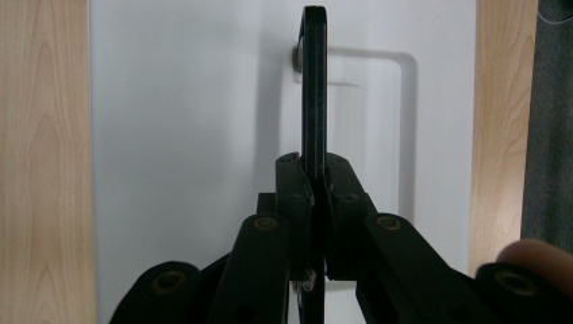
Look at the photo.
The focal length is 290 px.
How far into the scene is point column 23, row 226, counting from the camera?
24.1 centimetres
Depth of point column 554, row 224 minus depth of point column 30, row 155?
86.7 centimetres
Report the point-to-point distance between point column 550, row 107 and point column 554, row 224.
44.4 centimetres
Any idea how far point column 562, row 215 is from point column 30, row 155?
154.8 centimetres
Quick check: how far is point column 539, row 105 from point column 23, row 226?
144.2 centimetres
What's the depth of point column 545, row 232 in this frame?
110.1 centimetres
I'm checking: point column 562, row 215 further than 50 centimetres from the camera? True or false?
true
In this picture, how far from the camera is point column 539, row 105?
107.1 centimetres
